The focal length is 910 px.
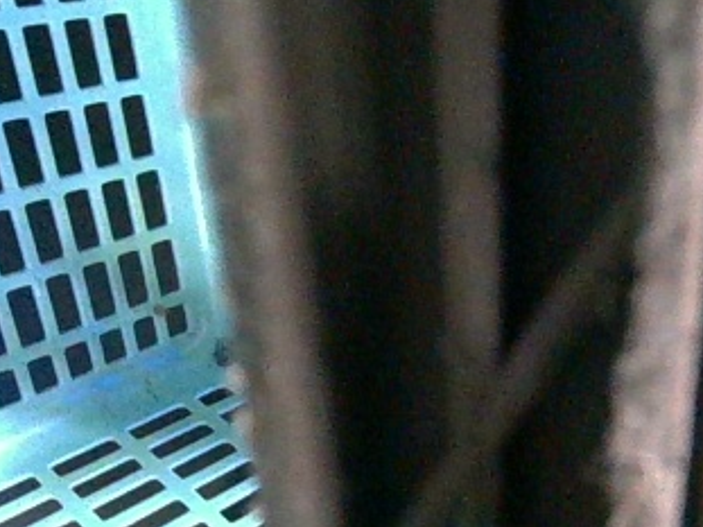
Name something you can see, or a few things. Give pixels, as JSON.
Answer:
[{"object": "brown-grey handle", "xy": [681, 358]}]

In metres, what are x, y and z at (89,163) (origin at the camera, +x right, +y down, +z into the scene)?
(-0.087, -0.033, 0.328)

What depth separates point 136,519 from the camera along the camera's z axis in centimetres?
31.3

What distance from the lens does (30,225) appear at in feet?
1.055

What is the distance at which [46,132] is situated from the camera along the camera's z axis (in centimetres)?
31.6

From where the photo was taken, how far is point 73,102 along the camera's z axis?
1.044 ft

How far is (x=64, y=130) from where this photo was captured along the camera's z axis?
0.319 metres

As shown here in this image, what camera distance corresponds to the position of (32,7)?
0.301m

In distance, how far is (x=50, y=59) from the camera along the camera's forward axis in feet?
1.015

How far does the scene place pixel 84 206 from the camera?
1.087 feet

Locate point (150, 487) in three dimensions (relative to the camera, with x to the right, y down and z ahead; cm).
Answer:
(-7.0, 8.0, 32.7)
